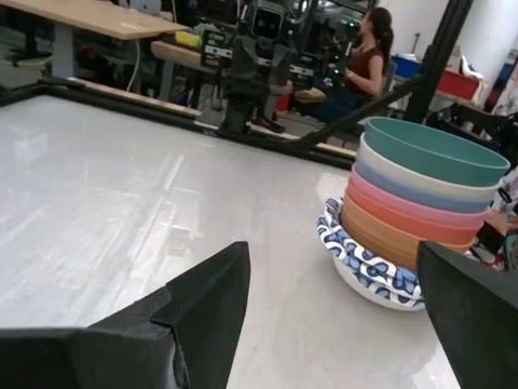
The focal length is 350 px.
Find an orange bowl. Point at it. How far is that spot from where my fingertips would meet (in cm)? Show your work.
Where the fingertips would meet: at (333, 258), depth ~ 11.0 cm
Orange bowl: at (438, 232), depth ~ 33.3 cm
Ahead = object depth - fingertip depth = 33.3 - 11.0 = 22.3 cm
Right of the fingertips ~ 12.1 cm
Down from the fingertips ~ 1.5 cm
Distance = sqrt(ahead**2 + right**2 + down**2) = sqrt(22.3**2 + 12.1**2 + 1.5**2) = 25.4 cm
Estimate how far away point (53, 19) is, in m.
1.820
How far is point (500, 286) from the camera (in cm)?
7.4
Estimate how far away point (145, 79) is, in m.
2.519
